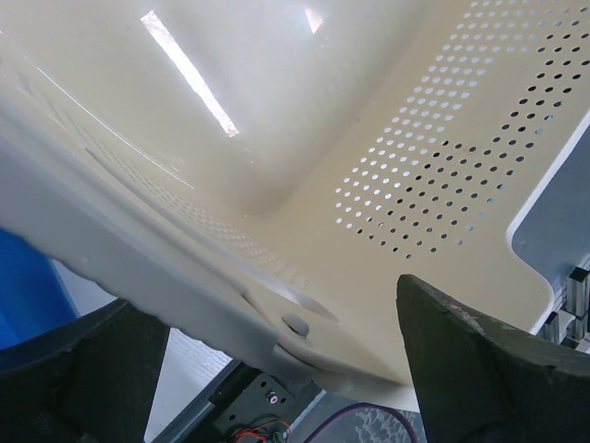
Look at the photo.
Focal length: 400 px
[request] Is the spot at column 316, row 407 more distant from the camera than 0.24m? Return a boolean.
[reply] true
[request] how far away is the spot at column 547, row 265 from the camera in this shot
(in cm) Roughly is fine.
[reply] 71cm
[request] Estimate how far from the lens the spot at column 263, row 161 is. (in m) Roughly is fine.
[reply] 0.29m
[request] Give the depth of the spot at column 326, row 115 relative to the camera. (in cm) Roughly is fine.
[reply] 31cm
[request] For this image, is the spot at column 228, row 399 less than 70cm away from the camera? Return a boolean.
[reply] true
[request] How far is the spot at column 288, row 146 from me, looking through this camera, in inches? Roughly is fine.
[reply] 12in
